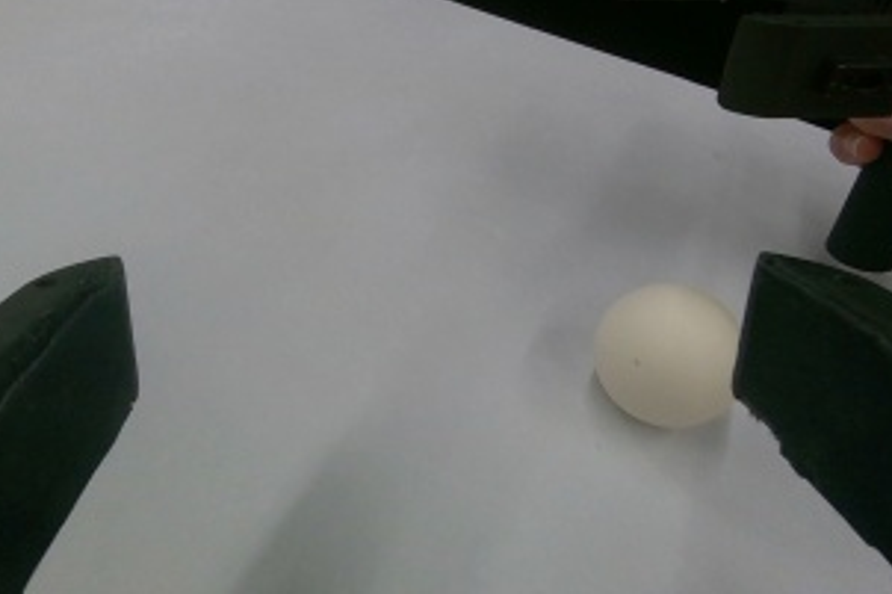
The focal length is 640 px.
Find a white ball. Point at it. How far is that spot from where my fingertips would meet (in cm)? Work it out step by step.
Where the fingertips would meet: pixel (424, 282), depth ≈ 11.4 cm
White ball: pixel (666, 335), depth ≈ 17.0 cm
Forward = object depth - fingertip depth = 17.0 - 11.4 = 5.6 cm
Right of the fingertips ≈ 6.9 cm
Down from the fingertips ≈ 1.8 cm
Distance = √(forward² + right² + down²) = √(5.6² + 6.9² + 1.8²) = 9.1 cm
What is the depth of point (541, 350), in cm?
20.8
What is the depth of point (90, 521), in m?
0.147
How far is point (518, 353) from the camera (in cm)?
20.6
